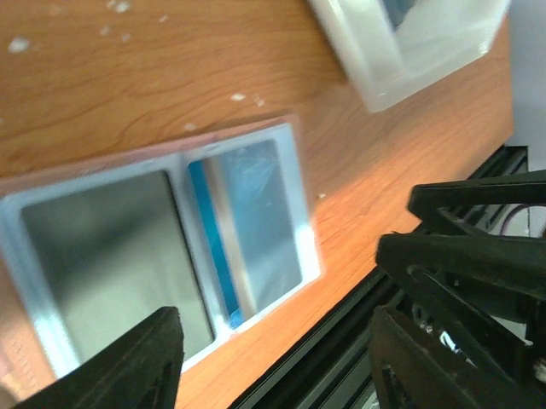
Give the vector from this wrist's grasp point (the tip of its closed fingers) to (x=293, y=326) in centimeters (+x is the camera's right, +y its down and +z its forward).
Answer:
(1.3, 4.1, 11.3)

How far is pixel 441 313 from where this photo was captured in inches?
4.98

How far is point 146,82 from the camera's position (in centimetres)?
14.1

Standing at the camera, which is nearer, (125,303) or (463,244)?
(463,244)

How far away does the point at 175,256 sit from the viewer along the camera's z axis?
147 mm

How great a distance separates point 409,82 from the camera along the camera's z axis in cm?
18.9

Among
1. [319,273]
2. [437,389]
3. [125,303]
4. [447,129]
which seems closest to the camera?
[437,389]

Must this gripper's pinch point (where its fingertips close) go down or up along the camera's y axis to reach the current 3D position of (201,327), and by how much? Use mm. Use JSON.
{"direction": "down", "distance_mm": 24}

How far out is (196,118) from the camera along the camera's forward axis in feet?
0.514

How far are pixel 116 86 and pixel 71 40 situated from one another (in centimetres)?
2.1

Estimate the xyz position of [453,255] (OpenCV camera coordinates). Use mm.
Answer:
(64, 17, 116)

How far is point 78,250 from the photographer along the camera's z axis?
12.3cm

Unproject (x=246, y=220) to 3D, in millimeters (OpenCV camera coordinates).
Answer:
(-12, 8, 171)

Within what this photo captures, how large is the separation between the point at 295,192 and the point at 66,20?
0.421ft

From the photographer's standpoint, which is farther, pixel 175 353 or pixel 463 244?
pixel 463 244

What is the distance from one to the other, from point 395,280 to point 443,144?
0.249 m

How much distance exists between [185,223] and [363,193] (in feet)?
0.482

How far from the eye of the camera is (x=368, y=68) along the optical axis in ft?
0.604

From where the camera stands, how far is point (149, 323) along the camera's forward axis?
3.12 inches

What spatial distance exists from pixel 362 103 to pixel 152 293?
0.189m

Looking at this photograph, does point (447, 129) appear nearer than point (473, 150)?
Yes

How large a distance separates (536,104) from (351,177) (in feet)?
1.445

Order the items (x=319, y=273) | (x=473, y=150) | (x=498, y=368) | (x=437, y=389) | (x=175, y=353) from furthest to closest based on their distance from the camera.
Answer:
(x=473, y=150) → (x=319, y=273) → (x=498, y=368) → (x=175, y=353) → (x=437, y=389)

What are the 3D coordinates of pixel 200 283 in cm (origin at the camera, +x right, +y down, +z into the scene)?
(-3.3, 3.7, 15.7)

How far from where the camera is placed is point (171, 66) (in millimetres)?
147

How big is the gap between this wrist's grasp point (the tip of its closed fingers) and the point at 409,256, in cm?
6.4

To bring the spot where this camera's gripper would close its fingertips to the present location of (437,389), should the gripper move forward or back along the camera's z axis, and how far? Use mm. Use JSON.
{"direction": "back", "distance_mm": 35}
